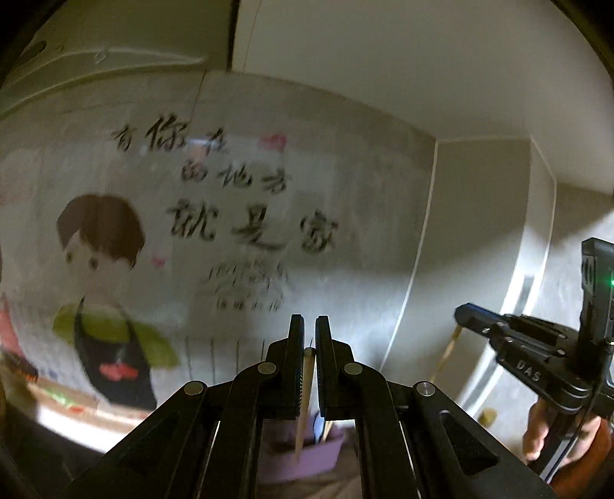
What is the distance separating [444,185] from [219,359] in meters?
0.481

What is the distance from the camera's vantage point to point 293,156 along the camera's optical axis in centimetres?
28.9

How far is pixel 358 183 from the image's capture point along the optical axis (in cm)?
33.0

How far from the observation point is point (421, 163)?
35.7 centimetres

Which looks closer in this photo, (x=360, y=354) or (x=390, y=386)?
(x=390, y=386)

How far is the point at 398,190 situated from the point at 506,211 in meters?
0.181

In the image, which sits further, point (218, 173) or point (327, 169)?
point (327, 169)

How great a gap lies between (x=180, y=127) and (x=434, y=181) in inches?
16.38

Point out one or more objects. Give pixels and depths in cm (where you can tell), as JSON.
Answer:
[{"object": "pale chopstick", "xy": [303, 403]}, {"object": "purple holder", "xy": [307, 457], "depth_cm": 33.2}, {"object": "wall mural", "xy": [161, 245], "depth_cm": 26.5}]

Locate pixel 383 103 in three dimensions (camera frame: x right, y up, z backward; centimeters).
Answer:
(11.1, 22.8, -27.8)

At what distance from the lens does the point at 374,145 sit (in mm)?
320

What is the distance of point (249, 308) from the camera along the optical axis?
33.1cm

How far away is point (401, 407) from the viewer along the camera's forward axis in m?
0.061

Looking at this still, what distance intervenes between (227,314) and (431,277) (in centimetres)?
34.3

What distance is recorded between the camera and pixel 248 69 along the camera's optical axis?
0.733 ft

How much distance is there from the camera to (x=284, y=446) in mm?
376

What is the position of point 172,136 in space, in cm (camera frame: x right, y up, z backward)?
(-16.9, 15.3, -23.0)

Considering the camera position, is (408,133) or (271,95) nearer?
(271,95)
